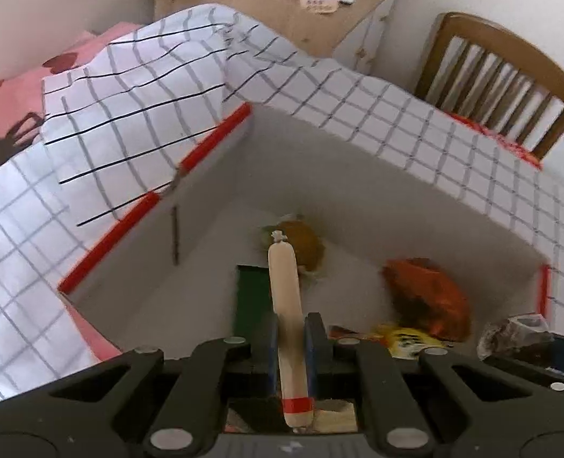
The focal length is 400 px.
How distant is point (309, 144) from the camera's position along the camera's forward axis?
31.5 cm

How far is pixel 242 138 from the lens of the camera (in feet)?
1.05

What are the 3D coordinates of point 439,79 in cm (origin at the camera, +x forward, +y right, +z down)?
(105.6, 46.0, -43.8)

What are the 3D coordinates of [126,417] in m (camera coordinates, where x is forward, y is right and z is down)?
(0.068, -0.030, 0.037)

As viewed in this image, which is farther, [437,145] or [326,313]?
[437,145]

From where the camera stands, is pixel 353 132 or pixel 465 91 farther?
pixel 465 91

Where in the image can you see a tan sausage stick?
(285,297)

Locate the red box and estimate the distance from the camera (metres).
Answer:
(155, 200), 0.238 metres

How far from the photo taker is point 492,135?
2.878ft

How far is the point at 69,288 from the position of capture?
7.43 inches

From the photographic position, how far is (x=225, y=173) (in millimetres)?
326

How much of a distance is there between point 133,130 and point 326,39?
0.33m

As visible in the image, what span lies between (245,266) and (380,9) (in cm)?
76.5

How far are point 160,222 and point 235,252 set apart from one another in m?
0.10

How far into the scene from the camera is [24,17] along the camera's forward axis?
1.316 ft

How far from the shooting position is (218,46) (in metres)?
0.47

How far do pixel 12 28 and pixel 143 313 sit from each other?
42.4 cm

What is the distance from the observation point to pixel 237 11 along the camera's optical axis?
516 mm

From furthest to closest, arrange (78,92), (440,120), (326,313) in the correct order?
(440,120) > (78,92) > (326,313)
